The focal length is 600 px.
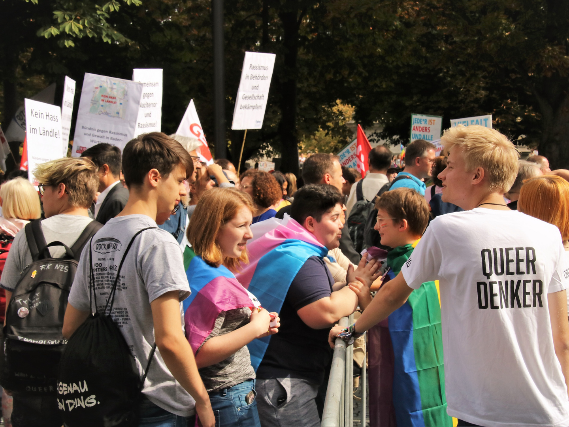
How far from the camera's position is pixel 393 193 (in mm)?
3277

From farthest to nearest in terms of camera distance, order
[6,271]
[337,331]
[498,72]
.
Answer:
[498,72] → [6,271] → [337,331]

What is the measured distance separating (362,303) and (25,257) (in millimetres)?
1713

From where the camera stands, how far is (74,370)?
207cm

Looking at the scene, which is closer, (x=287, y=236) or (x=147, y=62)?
(x=287, y=236)

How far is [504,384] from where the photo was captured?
211 cm

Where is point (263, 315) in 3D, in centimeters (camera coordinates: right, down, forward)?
(-8, 41, 239)

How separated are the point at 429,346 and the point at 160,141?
168 cm

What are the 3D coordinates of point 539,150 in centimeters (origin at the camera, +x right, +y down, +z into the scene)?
(720, -177, 1674)

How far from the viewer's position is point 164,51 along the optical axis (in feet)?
49.2

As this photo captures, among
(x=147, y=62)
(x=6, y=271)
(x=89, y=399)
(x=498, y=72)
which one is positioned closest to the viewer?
(x=89, y=399)

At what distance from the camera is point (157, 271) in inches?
82.6

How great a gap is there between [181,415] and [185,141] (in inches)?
128

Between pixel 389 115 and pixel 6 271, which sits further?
pixel 389 115

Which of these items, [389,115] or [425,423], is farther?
[389,115]

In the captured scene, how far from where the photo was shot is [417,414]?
9.38ft

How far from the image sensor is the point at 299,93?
2048 centimetres

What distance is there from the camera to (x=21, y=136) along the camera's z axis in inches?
536

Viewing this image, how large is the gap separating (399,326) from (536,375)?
0.90 m

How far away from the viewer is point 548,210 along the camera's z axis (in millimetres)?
2813

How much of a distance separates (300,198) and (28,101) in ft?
11.4

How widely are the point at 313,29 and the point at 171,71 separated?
536 cm

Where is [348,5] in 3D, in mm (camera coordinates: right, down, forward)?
(1758, -5716, 16394)
